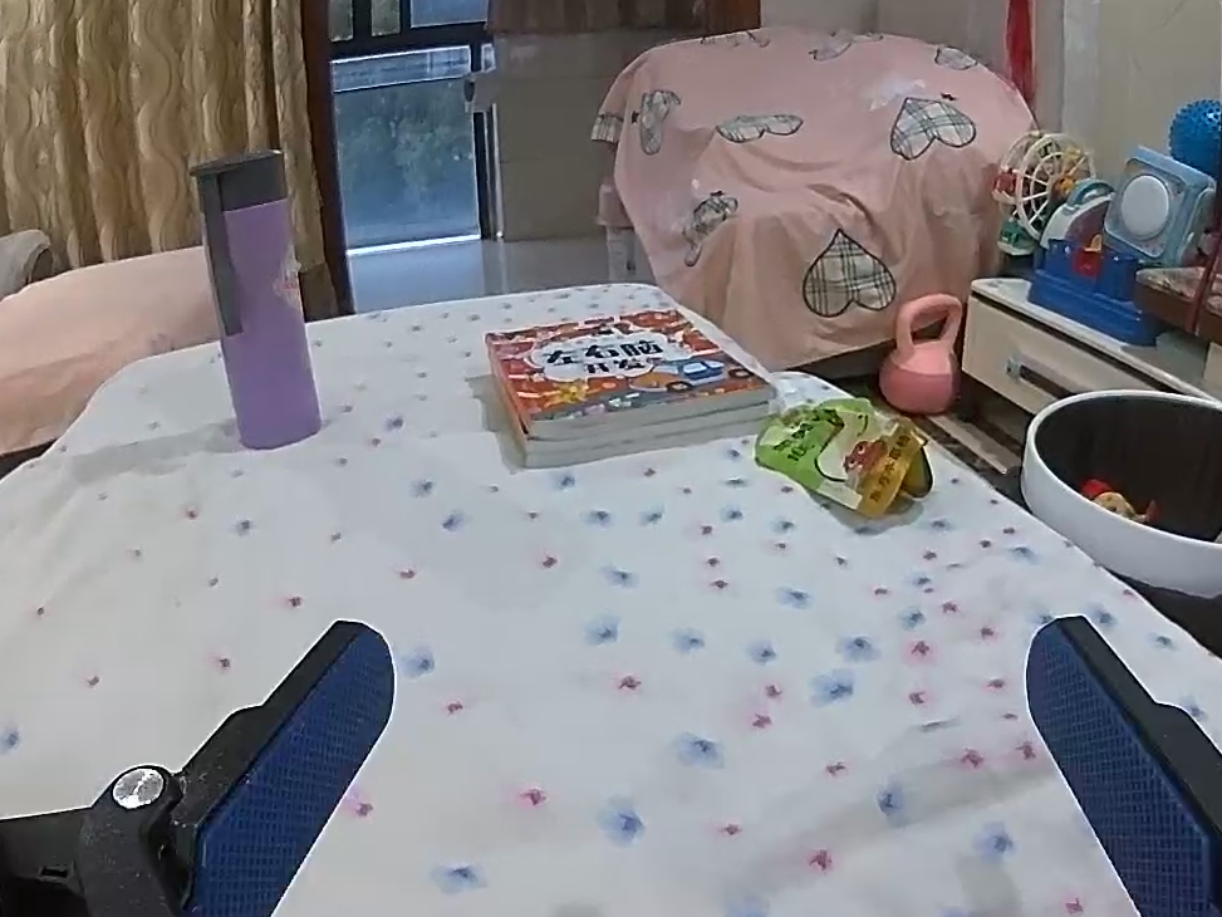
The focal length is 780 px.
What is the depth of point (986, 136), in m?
1.57
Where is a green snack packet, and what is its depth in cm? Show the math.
Pixel: (844, 452)
Endpoints: (824, 500), (872, 404)
Span in pixels = √((872 - 824)² + (500 - 404)²) = 107 px
Actual span ≈ 6.0 cm
Depth = focal length × actual span / span in pixels = 780 × 6.0 / 107 = 43.7 cm
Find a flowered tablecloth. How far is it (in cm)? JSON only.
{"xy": [616, 647], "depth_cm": 31.1}
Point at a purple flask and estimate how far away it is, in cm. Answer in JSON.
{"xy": [258, 302], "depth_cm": 43.7}
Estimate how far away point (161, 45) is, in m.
1.72
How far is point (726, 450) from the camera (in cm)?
47.2
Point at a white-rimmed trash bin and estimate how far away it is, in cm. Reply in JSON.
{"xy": [1181, 553], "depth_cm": 31.3}
